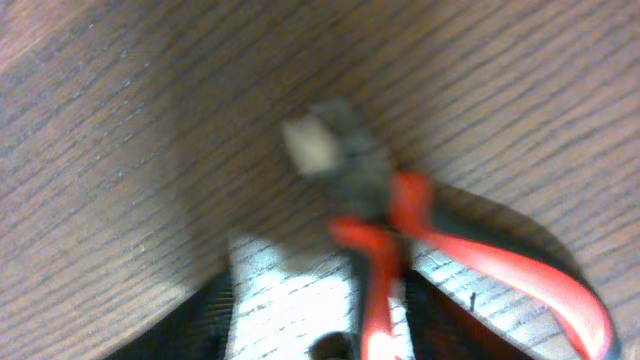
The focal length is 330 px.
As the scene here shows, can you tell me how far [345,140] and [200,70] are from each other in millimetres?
39

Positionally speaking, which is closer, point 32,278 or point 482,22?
point 482,22

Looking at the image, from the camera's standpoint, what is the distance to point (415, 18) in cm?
7.4

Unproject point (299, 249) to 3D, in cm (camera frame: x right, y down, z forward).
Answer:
(-0.5, 2.0, 9.3)

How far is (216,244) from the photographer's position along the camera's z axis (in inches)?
3.66

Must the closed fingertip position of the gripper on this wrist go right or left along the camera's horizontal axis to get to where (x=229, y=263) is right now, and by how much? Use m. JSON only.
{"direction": "left", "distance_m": 0.025}

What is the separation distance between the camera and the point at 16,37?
0.251 feet

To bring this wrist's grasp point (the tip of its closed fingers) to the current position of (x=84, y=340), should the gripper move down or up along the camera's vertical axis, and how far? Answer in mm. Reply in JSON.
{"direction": "down", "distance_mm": 18}

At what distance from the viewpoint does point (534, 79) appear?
0.077m

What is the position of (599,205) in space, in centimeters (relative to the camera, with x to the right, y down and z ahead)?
(7.7, 0.7, 8.7)

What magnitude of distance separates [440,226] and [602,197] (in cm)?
4.4

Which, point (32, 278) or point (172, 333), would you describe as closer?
point (172, 333)

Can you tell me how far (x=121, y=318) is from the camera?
0.333ft

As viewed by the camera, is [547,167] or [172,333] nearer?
[172,333]

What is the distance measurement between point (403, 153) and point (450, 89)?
1.9 centimetres

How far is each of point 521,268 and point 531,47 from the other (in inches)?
2.31

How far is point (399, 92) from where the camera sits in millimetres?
79

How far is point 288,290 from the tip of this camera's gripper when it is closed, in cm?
0.9

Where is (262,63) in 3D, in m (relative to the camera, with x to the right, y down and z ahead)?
(-0.013, -0.028, 0.078)

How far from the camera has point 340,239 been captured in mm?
92

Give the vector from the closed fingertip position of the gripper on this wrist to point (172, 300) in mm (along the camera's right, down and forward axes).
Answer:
(-44, 3, 4)

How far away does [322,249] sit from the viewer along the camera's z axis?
0.093 meters

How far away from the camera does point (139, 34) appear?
0.076 m

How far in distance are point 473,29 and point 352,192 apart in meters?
0.048

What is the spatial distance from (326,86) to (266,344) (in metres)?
0.082
